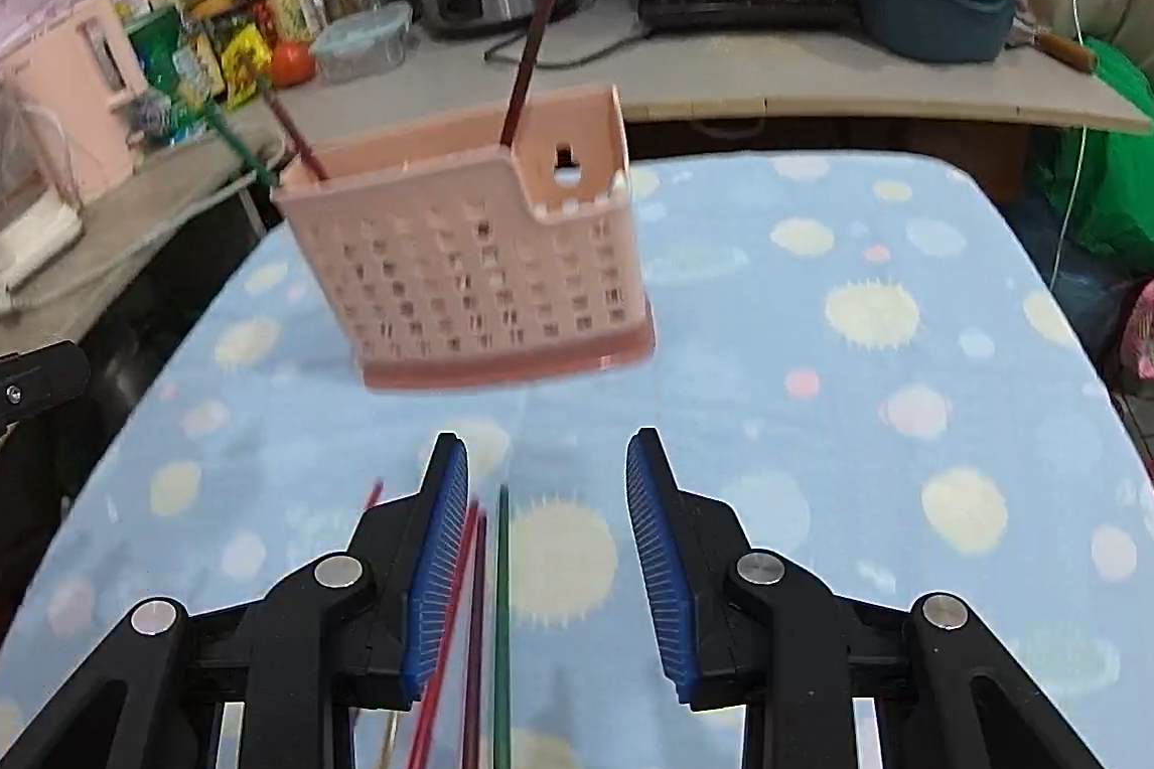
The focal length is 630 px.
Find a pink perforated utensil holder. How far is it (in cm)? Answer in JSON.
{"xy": [466, 261], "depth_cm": 31.8}
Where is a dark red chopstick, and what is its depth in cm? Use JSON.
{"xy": [477, 588], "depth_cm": 26.7}
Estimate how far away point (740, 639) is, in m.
0.066
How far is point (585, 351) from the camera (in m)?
0.359
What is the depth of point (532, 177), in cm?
35.4
